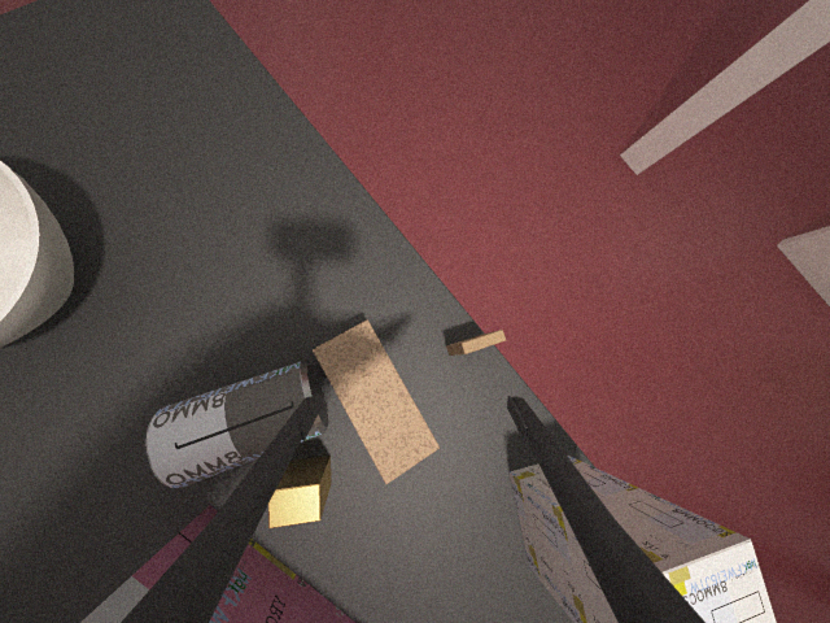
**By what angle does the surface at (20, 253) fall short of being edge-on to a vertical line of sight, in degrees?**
approximately 90°

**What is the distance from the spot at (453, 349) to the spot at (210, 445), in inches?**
approximately 8.5 in

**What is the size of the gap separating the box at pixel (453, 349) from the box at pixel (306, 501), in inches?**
approximately 6.1 in

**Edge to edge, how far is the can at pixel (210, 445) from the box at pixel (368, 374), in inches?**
approximately 0.4 in

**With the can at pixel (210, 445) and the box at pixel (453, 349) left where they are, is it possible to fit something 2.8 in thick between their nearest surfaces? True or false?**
true

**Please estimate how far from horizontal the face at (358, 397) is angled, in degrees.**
approximately 0°

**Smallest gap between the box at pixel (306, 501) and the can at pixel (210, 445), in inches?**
approximately 0.7 in

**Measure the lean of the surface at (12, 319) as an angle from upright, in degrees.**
approximately 13°

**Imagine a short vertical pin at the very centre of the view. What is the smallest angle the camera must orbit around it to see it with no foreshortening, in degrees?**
approximately 77°

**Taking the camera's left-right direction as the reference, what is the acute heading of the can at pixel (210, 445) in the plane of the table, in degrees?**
approximately 19°

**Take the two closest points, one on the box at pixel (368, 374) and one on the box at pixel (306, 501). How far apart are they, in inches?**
approximately 1.5 in

